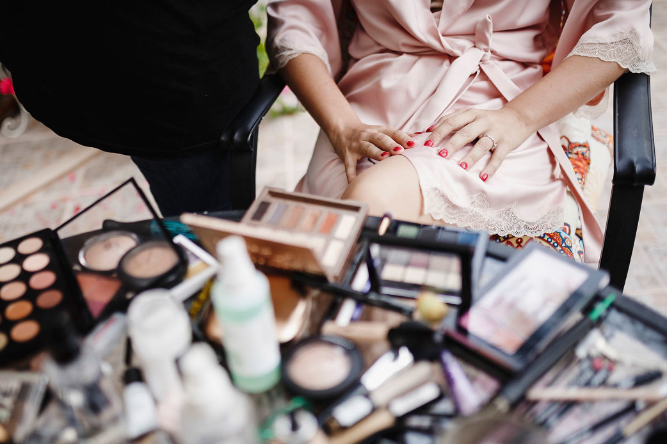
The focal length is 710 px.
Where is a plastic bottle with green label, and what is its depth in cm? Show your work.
Position in the image: (246, 319)
Edges: (229, 237), (260, 391)
Size in pixels = sqrt((260 - 229)**2 + (391 - 237)**2) = 157 px
Real size ~ 14.0 cm
Depth = focal length * real size / size in pixels = 710 * 14.0 / 157 = 63.3 cm
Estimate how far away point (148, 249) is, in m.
0.847
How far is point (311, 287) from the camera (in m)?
0.775
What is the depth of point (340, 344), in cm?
69.9
